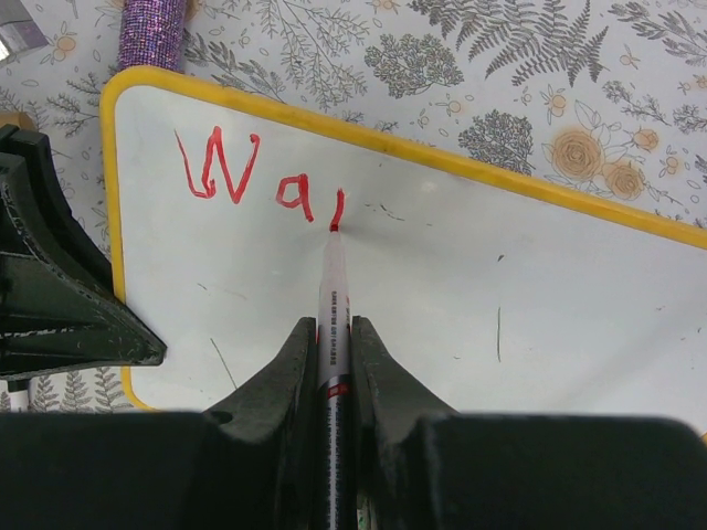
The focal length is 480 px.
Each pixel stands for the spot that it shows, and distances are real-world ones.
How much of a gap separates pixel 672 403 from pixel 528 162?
0.648ft

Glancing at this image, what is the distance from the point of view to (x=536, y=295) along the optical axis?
0.653 ft

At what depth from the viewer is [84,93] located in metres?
0.34

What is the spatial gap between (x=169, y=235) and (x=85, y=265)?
6.0cm

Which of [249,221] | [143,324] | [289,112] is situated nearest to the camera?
[289,112]

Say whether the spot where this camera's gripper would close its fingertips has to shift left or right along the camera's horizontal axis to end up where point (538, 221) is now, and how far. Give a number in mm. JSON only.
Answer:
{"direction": "right", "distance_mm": 75}

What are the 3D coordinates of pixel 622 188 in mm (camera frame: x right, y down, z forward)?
(202, -58, 364)

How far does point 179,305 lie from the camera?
0.23 meters

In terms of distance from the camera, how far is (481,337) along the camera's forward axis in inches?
8.44

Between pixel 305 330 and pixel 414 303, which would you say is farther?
pixel 414 303

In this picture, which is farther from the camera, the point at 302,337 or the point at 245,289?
the point at 245,289

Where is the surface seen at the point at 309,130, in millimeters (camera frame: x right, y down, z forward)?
(-16, -48, 170)

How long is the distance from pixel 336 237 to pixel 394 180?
0.03m

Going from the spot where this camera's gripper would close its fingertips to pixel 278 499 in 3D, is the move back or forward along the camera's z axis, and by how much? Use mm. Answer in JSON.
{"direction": "back", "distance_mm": 90}

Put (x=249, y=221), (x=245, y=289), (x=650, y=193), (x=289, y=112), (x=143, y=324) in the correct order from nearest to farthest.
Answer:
(x=289, y=112), (x=249, y=221), (x=245, y=289), (x=143, y=324), (x=650, y=193)

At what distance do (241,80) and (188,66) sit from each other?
0.04m

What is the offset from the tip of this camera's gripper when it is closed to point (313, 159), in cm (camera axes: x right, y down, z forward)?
(-0.9, -5.9, 2.7)

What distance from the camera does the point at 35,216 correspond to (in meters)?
0.20

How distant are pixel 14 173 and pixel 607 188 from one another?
371 mm

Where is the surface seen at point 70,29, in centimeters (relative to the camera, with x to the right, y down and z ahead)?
(-21.0, -17.5, 34.5)

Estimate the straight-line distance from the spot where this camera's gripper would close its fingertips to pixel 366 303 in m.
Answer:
0.06

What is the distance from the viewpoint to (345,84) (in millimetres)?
356

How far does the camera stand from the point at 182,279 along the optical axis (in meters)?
0.22

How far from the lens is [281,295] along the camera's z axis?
0.710 ft

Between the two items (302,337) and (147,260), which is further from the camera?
(147,260)

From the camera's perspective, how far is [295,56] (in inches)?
14.03

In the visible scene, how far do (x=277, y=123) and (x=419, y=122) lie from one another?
0.686 ft
